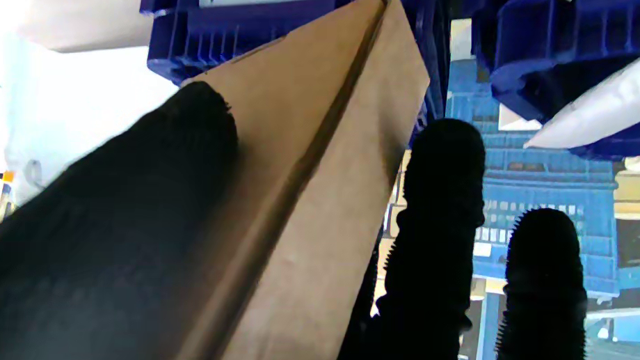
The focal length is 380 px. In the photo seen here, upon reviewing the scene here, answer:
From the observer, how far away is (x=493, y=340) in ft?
1.324

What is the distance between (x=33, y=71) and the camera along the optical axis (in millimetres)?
837

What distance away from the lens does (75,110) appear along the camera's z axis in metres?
0.789

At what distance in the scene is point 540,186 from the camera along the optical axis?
421mm

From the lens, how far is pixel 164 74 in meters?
0.296

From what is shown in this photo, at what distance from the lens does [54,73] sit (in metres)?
0.814

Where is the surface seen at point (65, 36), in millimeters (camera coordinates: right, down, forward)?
(-443, -248, 659)

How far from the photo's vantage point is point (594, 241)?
384 mm

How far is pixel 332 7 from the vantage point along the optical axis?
8.95 inches

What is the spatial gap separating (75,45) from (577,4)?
2.564ft

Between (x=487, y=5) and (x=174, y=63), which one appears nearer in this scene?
(x=487, y=5)

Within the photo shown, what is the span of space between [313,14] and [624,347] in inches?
15.90

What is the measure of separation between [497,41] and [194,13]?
0.197 m

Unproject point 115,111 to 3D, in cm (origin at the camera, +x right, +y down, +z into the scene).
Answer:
(-40.5, -13.6, 75.1)

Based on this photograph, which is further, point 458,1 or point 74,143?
point 74,143

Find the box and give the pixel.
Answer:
[310, 196]

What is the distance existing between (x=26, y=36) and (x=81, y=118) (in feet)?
0.556

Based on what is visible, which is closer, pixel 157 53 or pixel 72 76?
pixel 157 53
